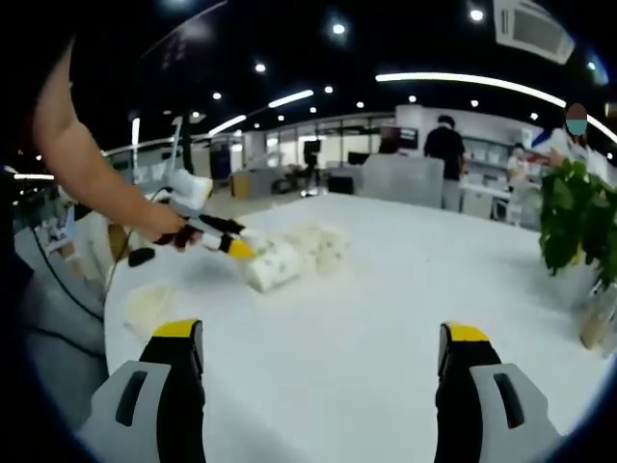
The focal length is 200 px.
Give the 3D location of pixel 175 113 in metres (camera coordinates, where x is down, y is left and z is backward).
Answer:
(-3.003, 3.517, -3.459)

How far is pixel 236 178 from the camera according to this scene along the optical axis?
17.203 ft

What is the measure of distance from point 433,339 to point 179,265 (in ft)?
1.759

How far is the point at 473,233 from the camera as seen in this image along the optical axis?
57.0cm

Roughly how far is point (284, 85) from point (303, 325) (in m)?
4.697

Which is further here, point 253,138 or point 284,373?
point 253,138

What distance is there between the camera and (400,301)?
0.302 metres

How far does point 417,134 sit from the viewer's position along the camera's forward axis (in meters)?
2.516

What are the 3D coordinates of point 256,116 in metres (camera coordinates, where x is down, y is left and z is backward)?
(-3.451, 1.783, -5.045)

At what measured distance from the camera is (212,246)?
0.980 ft

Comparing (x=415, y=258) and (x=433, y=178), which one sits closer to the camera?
(x=415, y=258)

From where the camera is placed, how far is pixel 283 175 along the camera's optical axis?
558.9cm

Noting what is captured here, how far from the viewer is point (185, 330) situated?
0.081 meters

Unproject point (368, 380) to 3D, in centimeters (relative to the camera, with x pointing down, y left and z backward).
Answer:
(15.8, -5.5, -17.6)

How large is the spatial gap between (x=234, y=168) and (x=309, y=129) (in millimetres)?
2453

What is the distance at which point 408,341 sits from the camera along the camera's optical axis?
0.221m

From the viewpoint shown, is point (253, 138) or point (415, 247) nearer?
point (415, 247)

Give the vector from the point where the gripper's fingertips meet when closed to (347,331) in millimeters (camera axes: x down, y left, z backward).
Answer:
(74, -28, -124)

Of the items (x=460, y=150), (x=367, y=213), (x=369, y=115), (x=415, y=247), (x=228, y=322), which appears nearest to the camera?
(x=228, y=322)

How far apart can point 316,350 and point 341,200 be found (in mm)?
917

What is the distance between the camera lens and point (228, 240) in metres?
0.309

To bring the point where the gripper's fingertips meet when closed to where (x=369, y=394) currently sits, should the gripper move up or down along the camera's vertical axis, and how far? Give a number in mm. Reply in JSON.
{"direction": "down", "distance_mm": 110}

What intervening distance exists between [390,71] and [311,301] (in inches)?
167.69

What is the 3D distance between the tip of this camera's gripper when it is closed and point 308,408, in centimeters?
11.9

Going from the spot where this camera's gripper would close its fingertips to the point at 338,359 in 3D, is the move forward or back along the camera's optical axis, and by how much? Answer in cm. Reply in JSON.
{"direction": "forward", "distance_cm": 8.0}

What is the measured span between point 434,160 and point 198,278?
1093mm

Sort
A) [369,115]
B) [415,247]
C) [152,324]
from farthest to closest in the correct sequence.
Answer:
[369,115] → [415,247] → [152,324]
